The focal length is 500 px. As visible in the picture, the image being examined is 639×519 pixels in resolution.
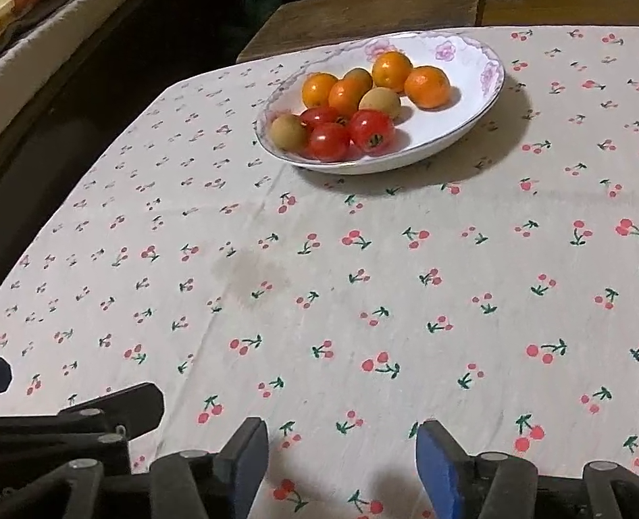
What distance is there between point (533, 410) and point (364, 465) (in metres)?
0.080

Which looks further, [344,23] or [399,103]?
[344,23]

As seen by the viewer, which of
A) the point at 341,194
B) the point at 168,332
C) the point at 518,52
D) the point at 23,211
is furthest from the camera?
the point at 23,211

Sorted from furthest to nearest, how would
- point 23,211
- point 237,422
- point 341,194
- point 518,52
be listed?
point 23,211
point 518,52
point 341,194
point 237,422

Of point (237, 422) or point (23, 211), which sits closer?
point (237, 422)

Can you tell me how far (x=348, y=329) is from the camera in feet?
0.863

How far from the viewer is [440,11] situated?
488 millimetres

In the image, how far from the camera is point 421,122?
13.75 inches

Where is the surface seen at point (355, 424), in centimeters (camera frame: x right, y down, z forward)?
(1.7, 7.7, 22.7)

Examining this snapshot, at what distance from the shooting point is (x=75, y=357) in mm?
321

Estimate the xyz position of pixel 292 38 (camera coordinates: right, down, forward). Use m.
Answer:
(-0.033, -0.262, 0.554)

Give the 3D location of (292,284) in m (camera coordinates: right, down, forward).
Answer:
(-0.016, 0.015, 0.297)

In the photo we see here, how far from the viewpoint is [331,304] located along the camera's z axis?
0.911 ft

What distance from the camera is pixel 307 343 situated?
0.267 m

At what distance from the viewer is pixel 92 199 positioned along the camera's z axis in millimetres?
453

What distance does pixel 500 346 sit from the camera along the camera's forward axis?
0.743ft

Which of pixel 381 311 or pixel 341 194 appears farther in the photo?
pixel 341 194

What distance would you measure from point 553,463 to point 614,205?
15.5 centimetres

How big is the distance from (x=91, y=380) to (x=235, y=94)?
329 mm

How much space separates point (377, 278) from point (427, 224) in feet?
0.152

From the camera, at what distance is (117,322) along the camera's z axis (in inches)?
12.93

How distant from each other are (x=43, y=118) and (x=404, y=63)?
1.344ft
